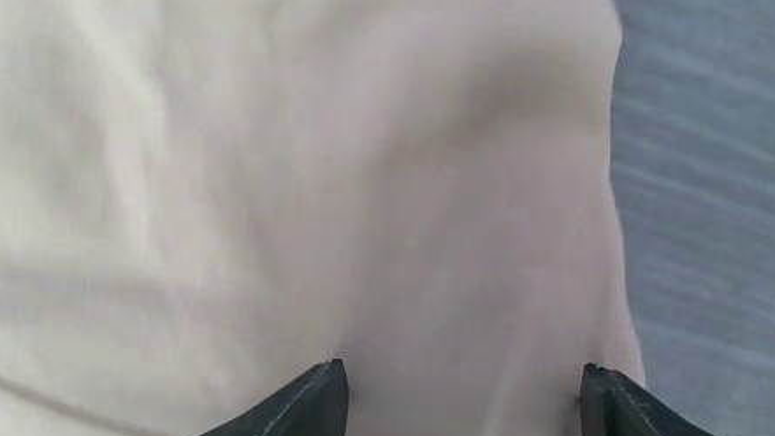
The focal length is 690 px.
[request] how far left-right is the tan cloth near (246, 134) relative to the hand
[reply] 4.5 cm to the left.
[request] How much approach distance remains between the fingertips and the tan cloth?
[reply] 3.6 cm.
